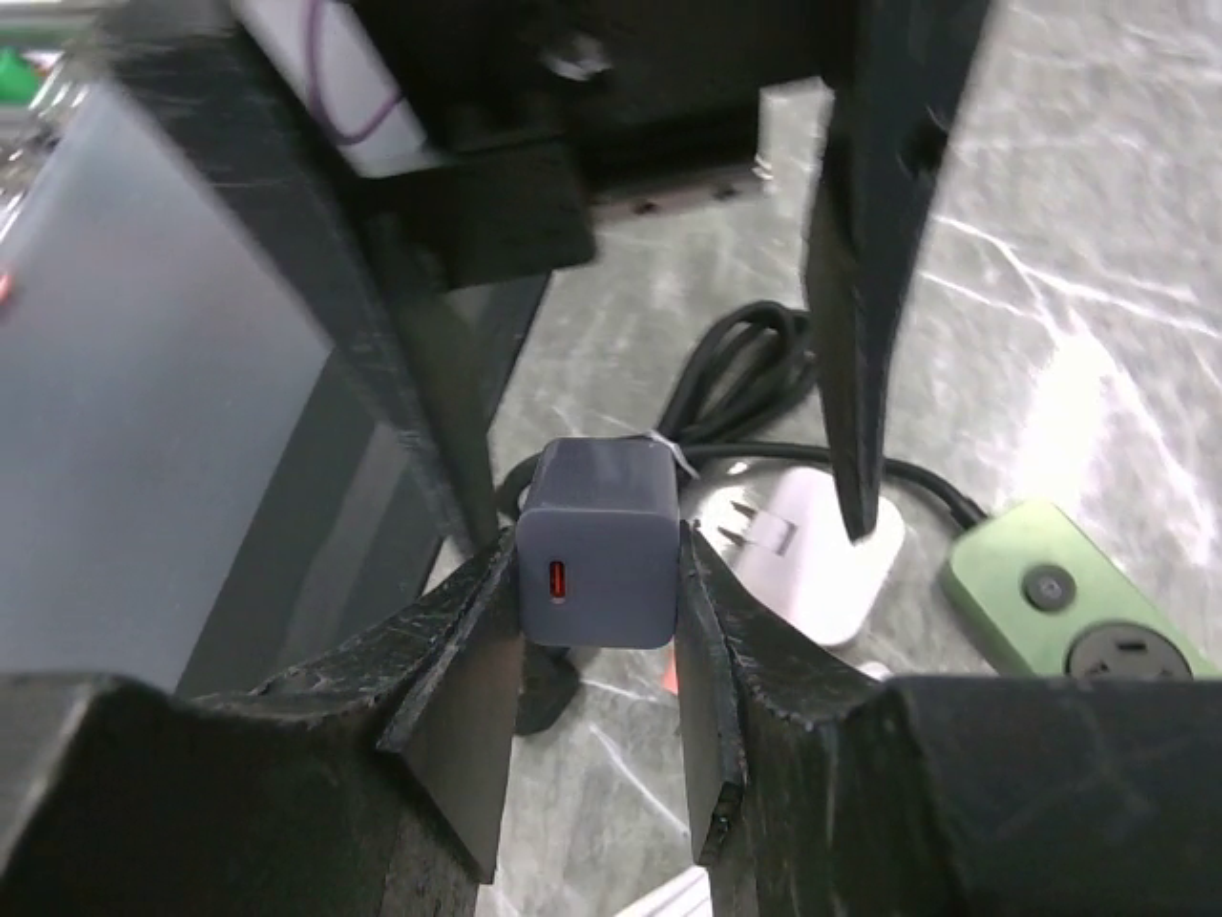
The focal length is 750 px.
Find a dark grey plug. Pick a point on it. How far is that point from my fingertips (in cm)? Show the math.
Where the fingertips would meet: at (598, 547), depth ≈ 14.9 cm
Dark grey plug: at (600, 514), depth ≈ 12.6 cm
Ahead = object depth - fingertip depth = 12.6 - 14.9 = -2.3 cm
Right of the fingertips ≈ 0.1 cm
Down from the fingertips ≈ -0.8 cm
Total distance = sqrt(ahead^2 + right^2 + down^2) = sqrt((-2.3)^2 + 0.1^2 + (-0.8)^2) = 2.4 cm
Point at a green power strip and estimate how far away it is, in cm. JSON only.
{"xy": [1045, 602], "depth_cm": 25.8}
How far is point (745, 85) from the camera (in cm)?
13.7
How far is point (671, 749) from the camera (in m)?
0.307
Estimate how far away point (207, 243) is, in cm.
51.4
